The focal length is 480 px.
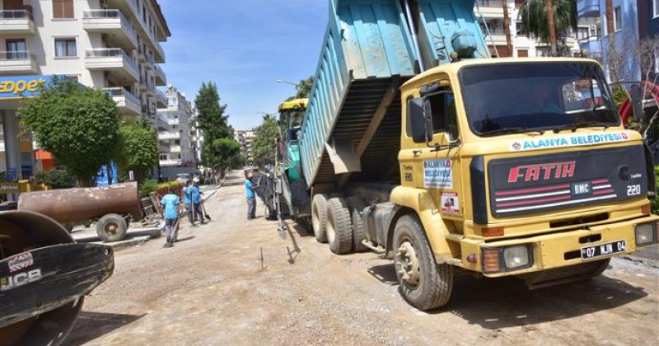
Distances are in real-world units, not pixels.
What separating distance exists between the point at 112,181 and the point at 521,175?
30.8m

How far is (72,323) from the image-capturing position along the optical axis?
480 centimetres

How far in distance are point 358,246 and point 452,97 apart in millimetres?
4211

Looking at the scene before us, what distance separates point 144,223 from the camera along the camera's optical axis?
1653 centimetres

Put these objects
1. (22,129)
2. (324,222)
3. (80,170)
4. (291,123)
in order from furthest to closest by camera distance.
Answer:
(22,129)
(80,170)
(291,123)
(324,222)

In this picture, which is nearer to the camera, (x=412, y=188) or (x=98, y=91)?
(x=412, y=188)

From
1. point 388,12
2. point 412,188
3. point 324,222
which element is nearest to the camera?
point 412,188

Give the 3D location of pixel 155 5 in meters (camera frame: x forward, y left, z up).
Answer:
(49.84, 18.18, 17.50)

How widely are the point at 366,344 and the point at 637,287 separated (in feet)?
10.9

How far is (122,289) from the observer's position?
720 centimetres

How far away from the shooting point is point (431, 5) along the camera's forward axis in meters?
6.45

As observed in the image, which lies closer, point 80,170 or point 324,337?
point 324,337

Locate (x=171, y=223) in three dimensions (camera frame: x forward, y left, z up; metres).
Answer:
(11.81, 3.90, -1.25)

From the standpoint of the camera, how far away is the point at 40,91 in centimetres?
2012

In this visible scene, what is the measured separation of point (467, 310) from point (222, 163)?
61.9m

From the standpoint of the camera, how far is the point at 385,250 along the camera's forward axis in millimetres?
6145

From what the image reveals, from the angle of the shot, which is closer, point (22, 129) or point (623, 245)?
point (623, 245)

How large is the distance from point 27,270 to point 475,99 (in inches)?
168

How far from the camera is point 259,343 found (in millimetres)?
4574

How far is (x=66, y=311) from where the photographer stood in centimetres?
483

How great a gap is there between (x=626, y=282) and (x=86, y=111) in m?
18.9

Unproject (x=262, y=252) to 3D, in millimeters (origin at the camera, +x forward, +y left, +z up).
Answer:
(9320, 1310, -1551)

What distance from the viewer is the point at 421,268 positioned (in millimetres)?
5027
